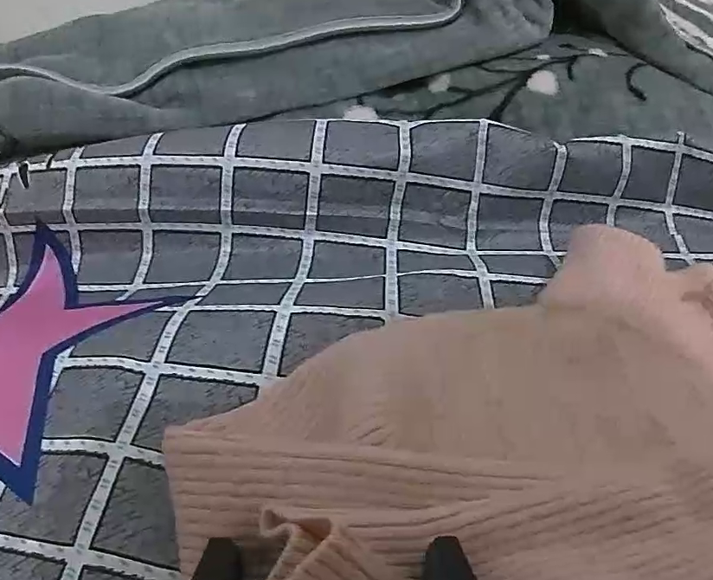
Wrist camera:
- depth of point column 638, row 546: 10.1cm.
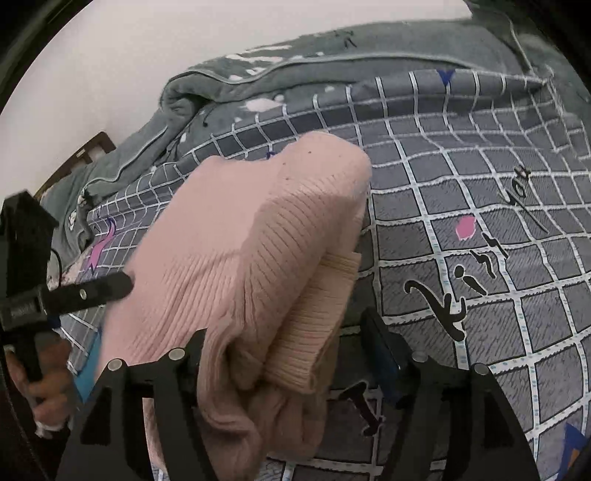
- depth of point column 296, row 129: 28.1cm.
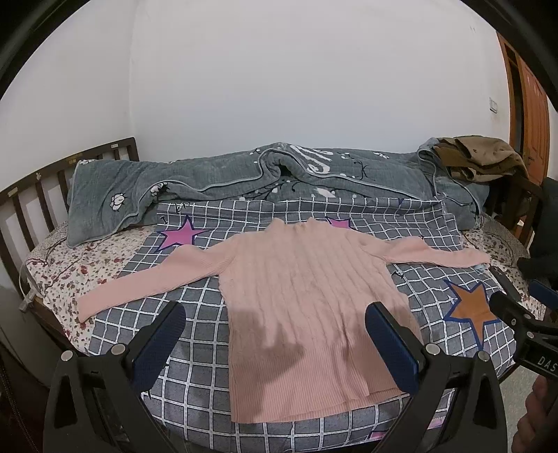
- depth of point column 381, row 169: 71.4cm.
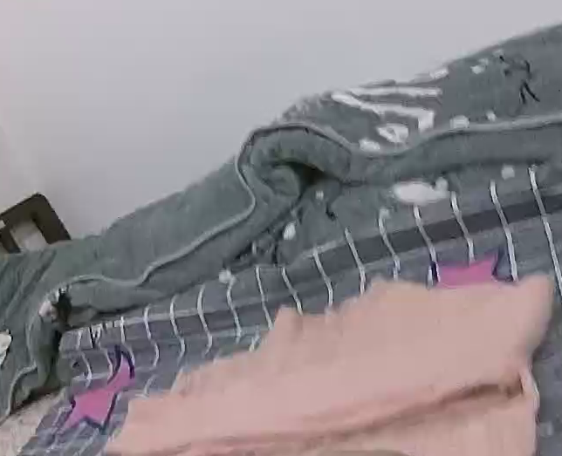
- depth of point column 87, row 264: 87.3cm.
